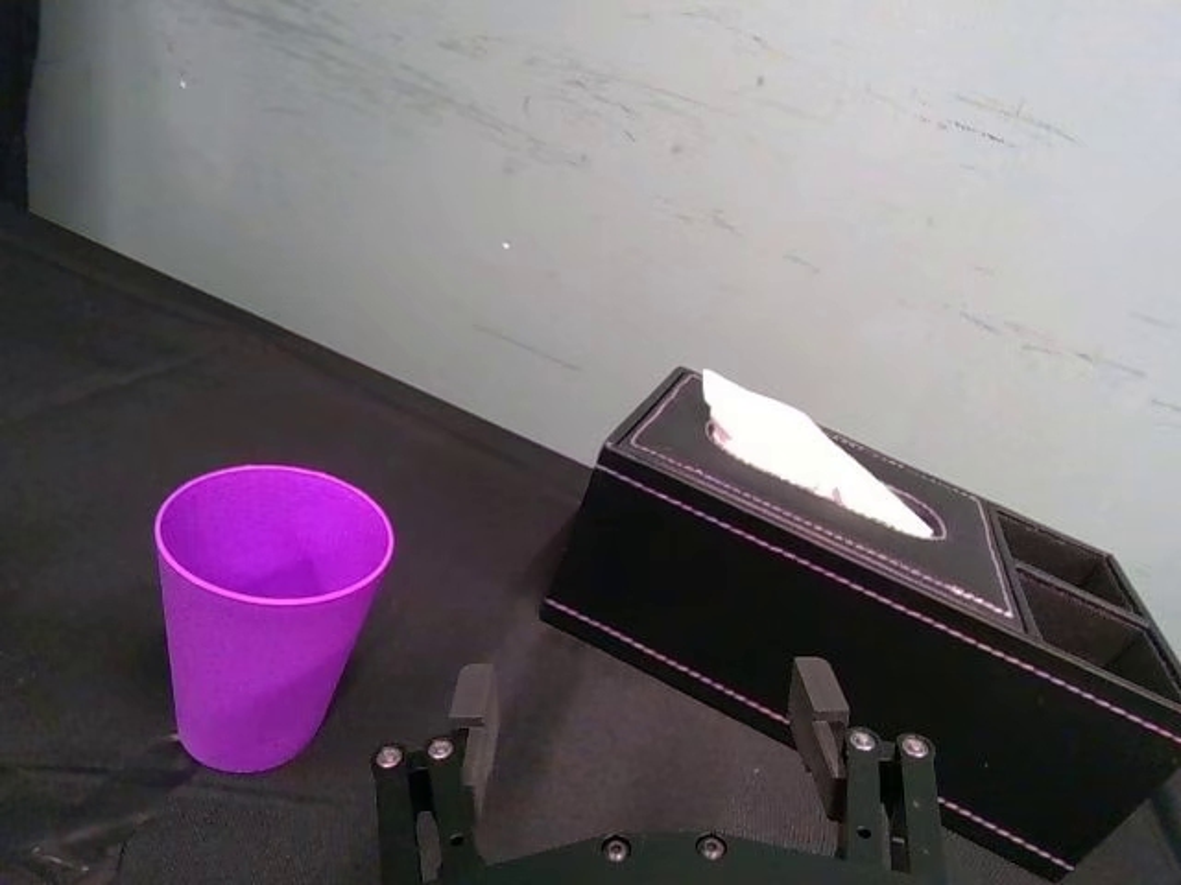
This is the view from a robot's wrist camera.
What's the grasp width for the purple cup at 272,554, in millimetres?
54 mm
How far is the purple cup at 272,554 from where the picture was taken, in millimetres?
246 mm
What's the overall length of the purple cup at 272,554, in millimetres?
93 mm
